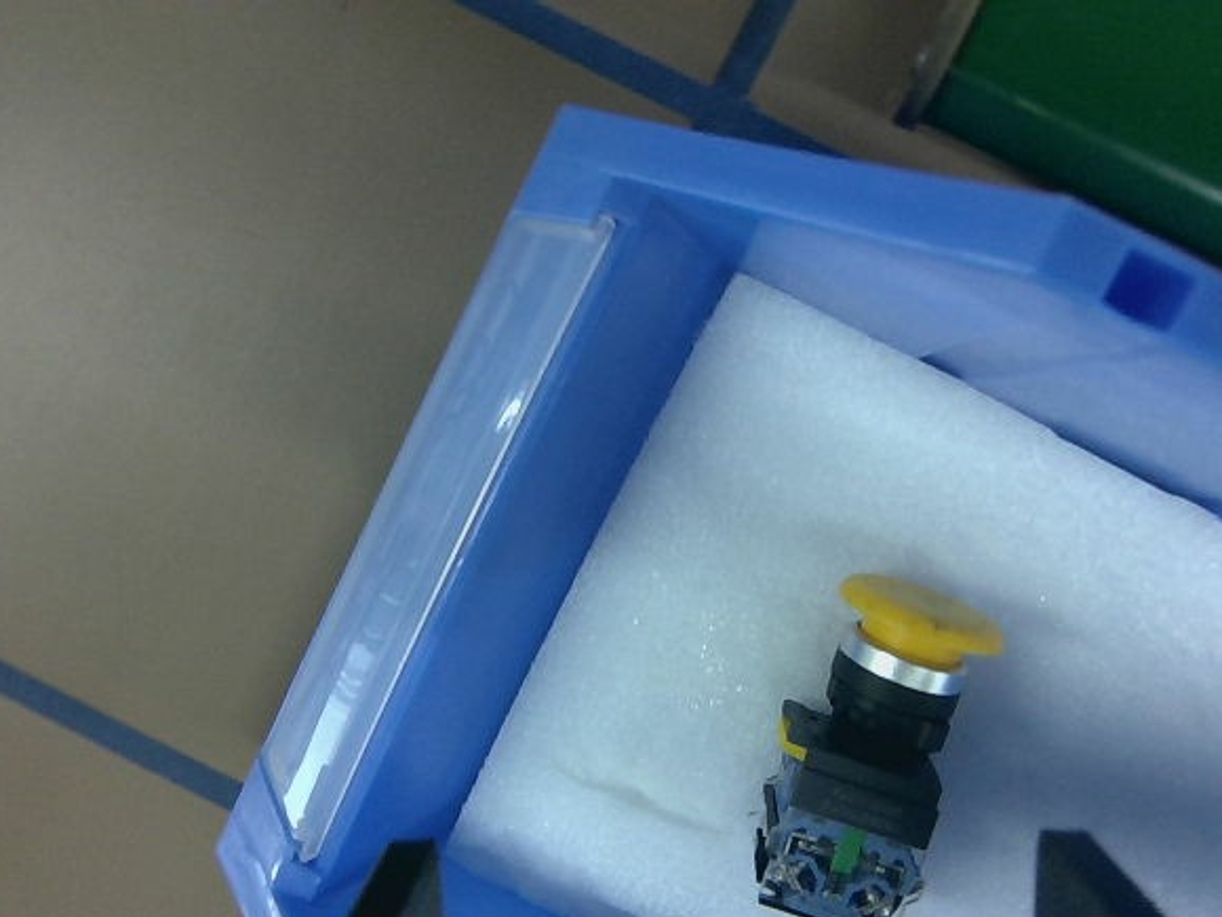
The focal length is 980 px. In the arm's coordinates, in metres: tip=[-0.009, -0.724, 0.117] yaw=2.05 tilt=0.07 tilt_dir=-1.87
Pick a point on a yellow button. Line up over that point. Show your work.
Yellow button: at (909, 620)
Where the gripper would land: (724, 709)
Error right in the picture ≈ 0.040 m
Error up in the picture ≈ 0.029 m
Picture right, in the arm's axes = (cos(yaw), sin(yaw)) = (cos(2.05), sin(2.05)) = (-0.461, 0.887)
Picture up, in the arm's axes = (-sin(yaw), cos(yaw)) = (-0.887, -0.461)
Move = error right · picture right + error up · picture up = 0.040 · (-0.461, 0.887) + 0.029 · (-0.887, -0.461) = (-0.044, 0.022) m
New position = tip + move = (-0.009, -0.724) + (-0.044, 0.022) = (-0.053, -0.702) m
Distance to move = √((-0.044)² + 0.022²) = 0.049 m
Lined up before moving (within 0.02 m)? 0.049 ≥ 0.02, so no
